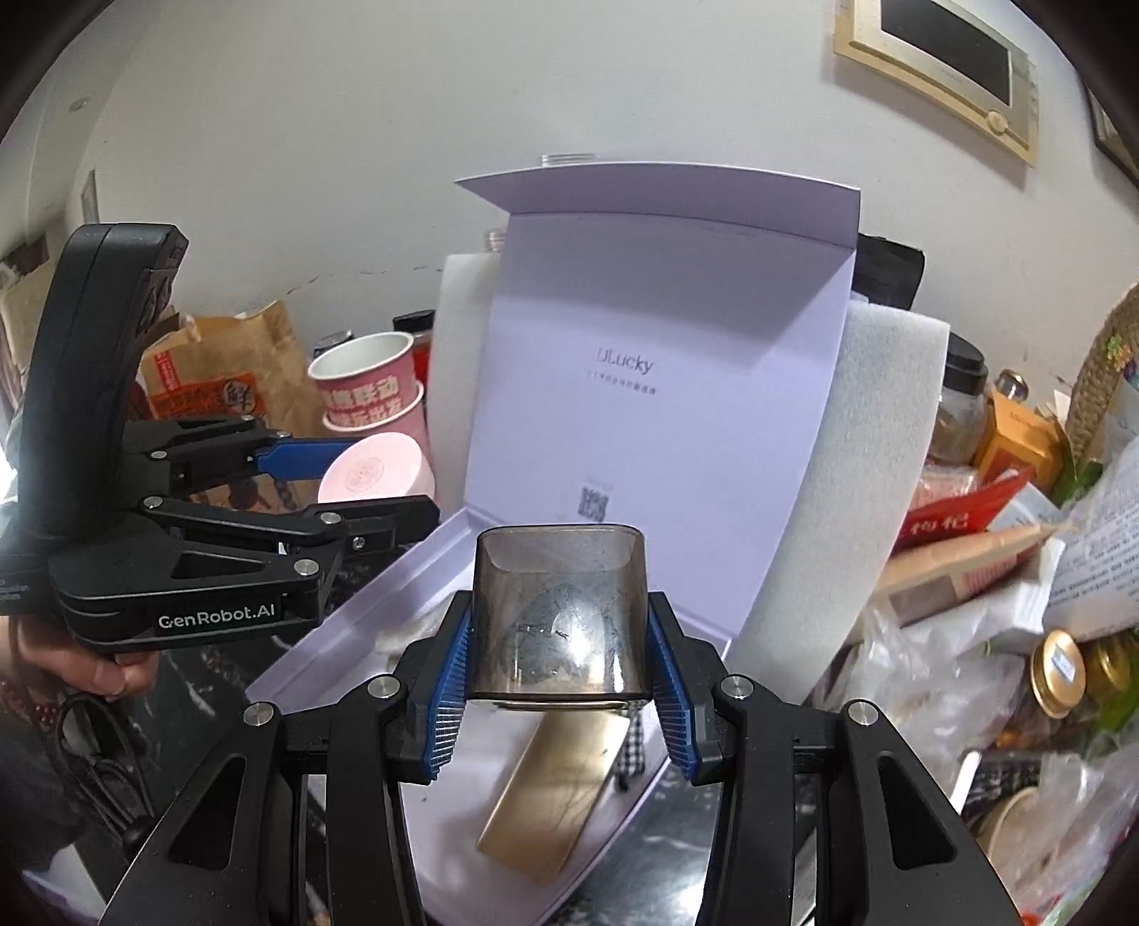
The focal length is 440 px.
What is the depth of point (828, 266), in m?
0.166
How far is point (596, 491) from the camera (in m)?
0.269
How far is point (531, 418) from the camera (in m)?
0.287
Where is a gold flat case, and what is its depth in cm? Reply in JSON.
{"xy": [552, 791], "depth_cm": 18.1}
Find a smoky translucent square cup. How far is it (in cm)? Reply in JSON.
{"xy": [559, 618], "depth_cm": 10.3}
